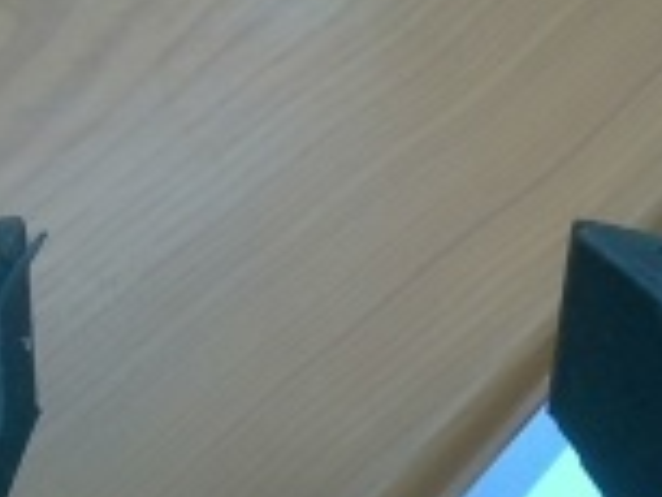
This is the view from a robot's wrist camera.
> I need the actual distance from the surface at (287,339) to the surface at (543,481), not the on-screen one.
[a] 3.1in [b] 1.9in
[b]
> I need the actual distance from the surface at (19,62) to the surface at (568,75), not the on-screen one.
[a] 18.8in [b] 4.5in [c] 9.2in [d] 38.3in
[b]
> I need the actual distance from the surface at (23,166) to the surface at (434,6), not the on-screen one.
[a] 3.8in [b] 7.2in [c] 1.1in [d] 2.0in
[a]
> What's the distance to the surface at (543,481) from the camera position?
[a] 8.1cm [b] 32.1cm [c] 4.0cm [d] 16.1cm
[d]
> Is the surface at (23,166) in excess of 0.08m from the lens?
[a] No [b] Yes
[b]
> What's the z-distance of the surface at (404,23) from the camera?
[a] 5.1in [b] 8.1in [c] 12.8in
[b]
